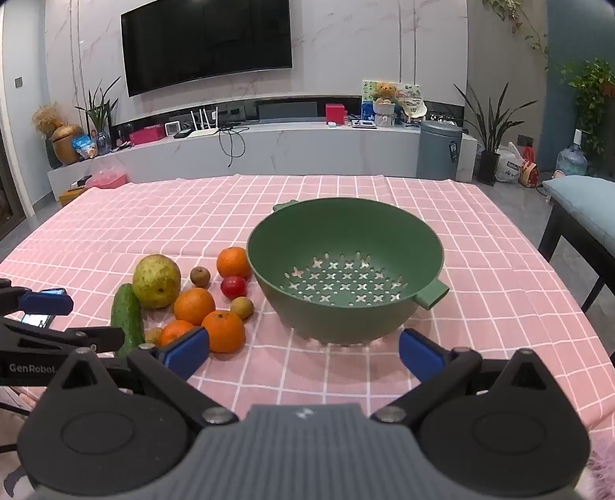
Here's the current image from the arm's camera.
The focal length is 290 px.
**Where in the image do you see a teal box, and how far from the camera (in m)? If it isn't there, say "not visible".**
not visible

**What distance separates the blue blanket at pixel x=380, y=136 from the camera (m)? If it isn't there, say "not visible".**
not visible

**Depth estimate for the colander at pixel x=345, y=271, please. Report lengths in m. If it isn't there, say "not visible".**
approximately 0.367 m

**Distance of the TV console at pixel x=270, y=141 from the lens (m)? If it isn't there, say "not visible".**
approximately 1.710 m

